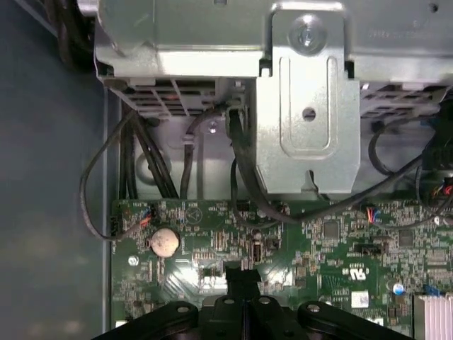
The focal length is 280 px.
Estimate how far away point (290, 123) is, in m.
0.128
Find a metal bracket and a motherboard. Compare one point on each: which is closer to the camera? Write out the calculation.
Metal bracket: at (307, 116), depth ≈ 12.9 cm
Motherboard: at (367, 269), depth ≈ 21.3 cm
Depths: 12.9 < 21.3
Closer: metal bracket
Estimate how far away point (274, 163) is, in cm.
12.8
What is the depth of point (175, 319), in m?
0.099
